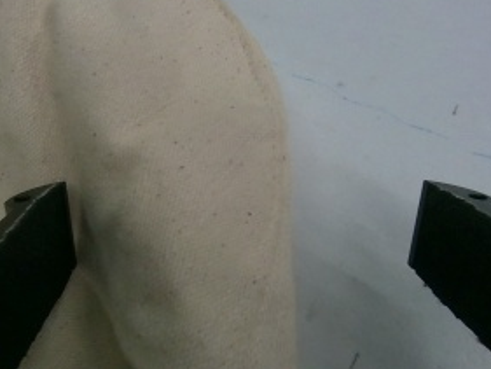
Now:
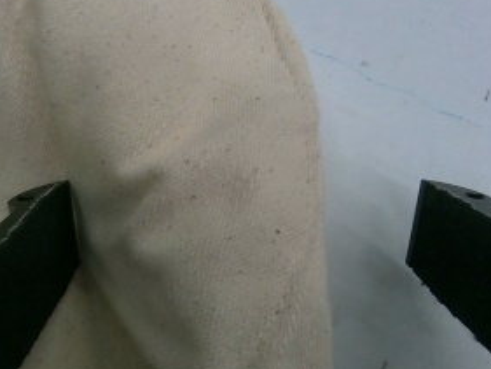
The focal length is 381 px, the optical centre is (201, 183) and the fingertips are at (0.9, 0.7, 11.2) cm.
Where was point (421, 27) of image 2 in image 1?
[393, 51]
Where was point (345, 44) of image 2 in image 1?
[322, 68]
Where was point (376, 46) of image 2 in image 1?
[351, 69]
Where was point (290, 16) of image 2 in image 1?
[268, 45]
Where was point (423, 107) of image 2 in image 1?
[395, 122]
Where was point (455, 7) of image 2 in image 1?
[423, 33]
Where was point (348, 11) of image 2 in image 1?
[325, 39]
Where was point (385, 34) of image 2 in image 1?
[359, 58]
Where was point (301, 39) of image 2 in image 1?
[274, 64]
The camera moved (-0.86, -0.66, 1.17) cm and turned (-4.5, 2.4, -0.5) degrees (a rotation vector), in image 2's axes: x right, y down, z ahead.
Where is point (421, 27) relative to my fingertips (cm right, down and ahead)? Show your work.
In image 1: (393, 51)
Lens distortion: small
Without the rotation = (393, 51) rotated by (4.5, -2.4, 0.5) degrees = (380, 21)
Parallax in x = 380 - 421 = -41 px
Pixels from centre = 380 - 201 = 179 px
Depth = (focal length × move right - pixels from centre × move ahead) / parallax = (381 × (-0.86) - 179 × 1.17) / (-41) = (-327.66 - 209.43) / (-41) = -537.09 / (-41) = 13.1 cm
Right of the camera = (x - centre x) × depth / focal length = (421 - 201) × 13.1 / 381 = 7.6 cm
Down from the camera = (y - centre y) × depth / focal length = (27 - 183) × 13.1 / 381 = -5.4 cm
Offset = (right, down, depth) - fingertips = (7.6, -5.4, 13.1) - (0.9, 0.7, 11.2) = (6.7, -6.1, 1.9) cm
Between the fingers? no
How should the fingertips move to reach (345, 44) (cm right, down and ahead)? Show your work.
In image 1: (322, 68)
Lens distortion: small
Without the rotation = (322, 68) rotated by (4.5, -2.4, 0.5) degrees = (309, 37)
Parallax in x = 309 - 345 = -36 px
Pixels from centre = 309 - 201 = 108 px
Depth = (focal length × move right - pixels from centre × move ahead) / parallax = (381 × (-0.86) - 108 × 1.17) / (-36) = (-327.66 - 126.36) / (-36) = -454.02 / (-36) = 12.6 cm
Right of the camera = (x - centre x) × depth / focal length = (345 - 201) × 12.6 / 381 = 4.8 cm
Down from the camera = (y - centre y) × depth / focal length = (44 - 183) × 12.6 / 381 = -4.6 cm
Offset = (right, down, depth) - fingertips = (4.8, -4.6, 12.6) - (0.9, 0.7, 11.2) = (3.9, -5.3, 1.4) cm
Between the fingers? no
